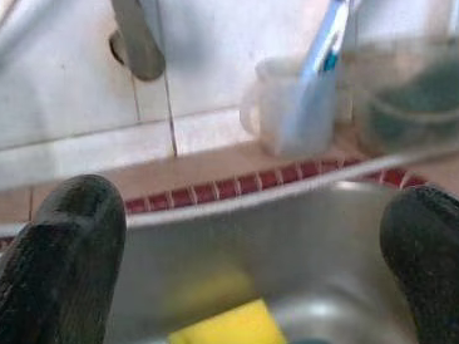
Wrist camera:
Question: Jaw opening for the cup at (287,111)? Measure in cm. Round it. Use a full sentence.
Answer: The width of the cup at (287,111) is 9 cm.

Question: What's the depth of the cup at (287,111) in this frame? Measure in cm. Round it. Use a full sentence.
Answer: The cup at (287,111) is at a depth of 44 cm.

